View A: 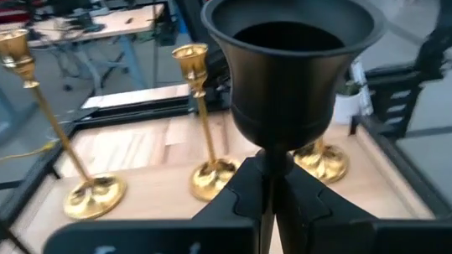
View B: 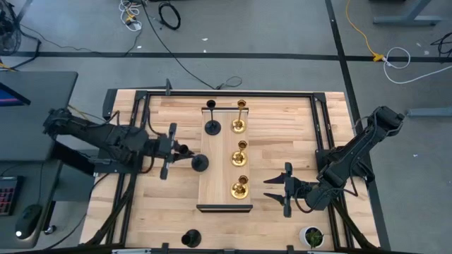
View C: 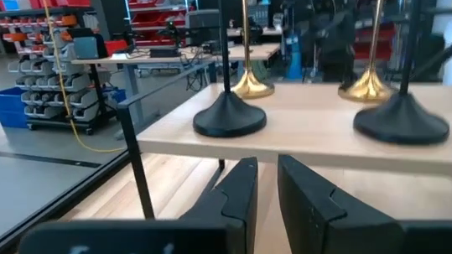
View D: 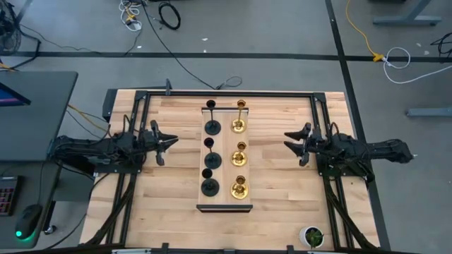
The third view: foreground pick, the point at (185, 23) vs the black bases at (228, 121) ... black bases at (228, 121)
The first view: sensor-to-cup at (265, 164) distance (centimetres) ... 8.6
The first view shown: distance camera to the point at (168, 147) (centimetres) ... 63.5
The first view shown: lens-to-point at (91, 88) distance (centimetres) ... 305.0
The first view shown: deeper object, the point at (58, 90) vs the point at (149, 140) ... point at (58, 90)
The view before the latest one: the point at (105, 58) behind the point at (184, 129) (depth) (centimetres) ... 217.2
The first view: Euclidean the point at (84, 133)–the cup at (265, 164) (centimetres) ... 74.4
